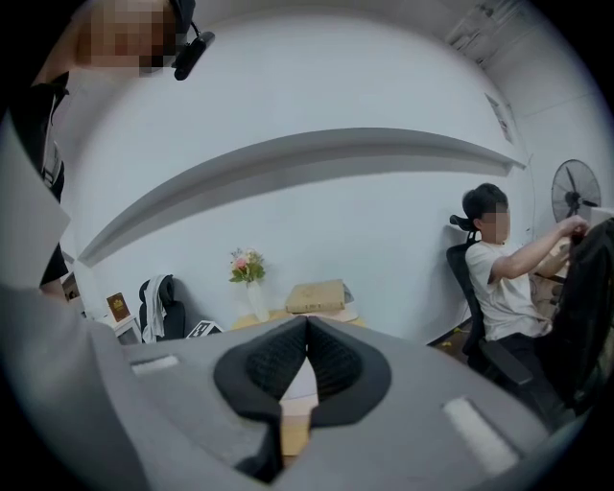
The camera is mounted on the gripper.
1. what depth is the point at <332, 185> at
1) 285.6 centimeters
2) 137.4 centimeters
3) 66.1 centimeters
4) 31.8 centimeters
3)
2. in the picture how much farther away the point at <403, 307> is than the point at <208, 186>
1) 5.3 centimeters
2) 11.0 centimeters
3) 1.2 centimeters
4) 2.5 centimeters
2)
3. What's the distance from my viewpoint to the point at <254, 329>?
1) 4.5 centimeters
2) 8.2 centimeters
2)
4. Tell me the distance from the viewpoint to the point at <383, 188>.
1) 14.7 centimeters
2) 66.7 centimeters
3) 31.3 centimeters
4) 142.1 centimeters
2)
